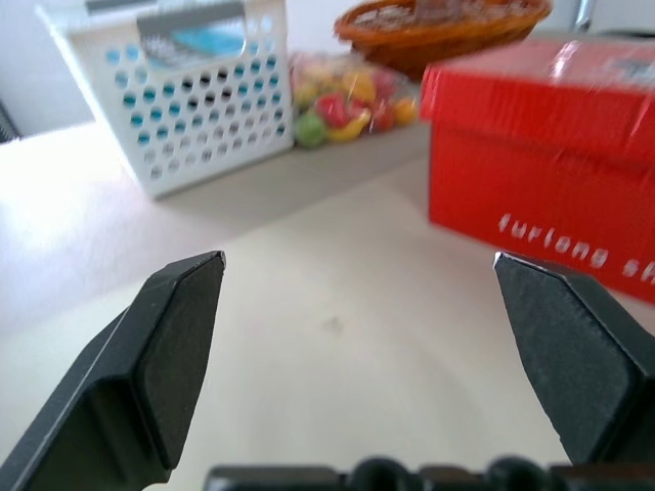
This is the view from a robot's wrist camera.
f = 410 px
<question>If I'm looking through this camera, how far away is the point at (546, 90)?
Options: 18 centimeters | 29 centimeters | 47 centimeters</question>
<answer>18 centimeters</answer>
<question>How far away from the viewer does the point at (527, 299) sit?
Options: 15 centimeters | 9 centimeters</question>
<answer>9 centimeters</answer>
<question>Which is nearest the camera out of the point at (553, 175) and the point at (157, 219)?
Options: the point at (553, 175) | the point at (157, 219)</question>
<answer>the point at (553, 175)</answer>
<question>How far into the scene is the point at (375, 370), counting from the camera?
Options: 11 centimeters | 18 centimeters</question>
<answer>18 centimeters</answer>
